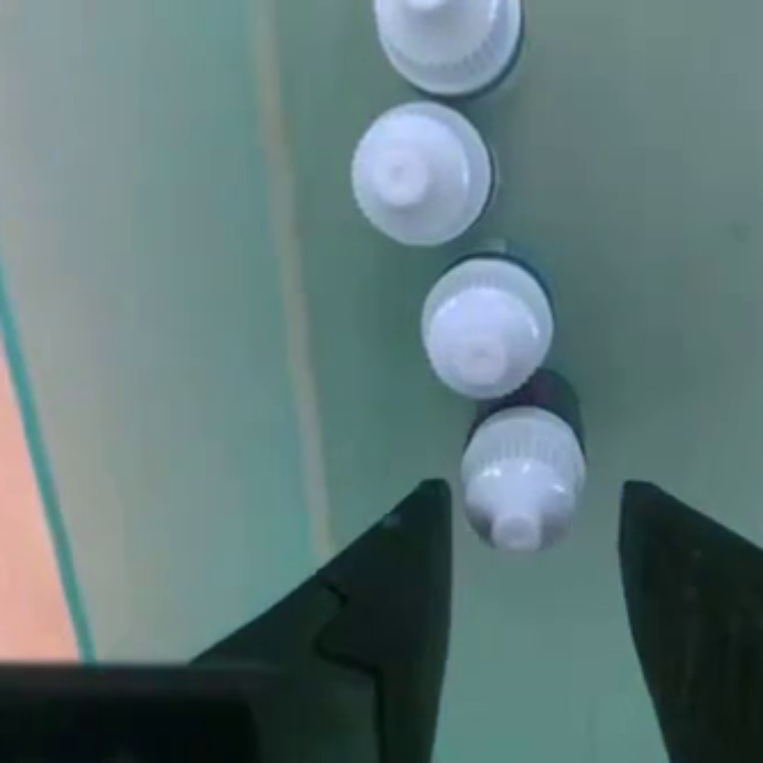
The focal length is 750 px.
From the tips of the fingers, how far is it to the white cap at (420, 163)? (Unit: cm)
About 5.5 cm

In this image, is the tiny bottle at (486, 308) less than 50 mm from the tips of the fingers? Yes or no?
Yes

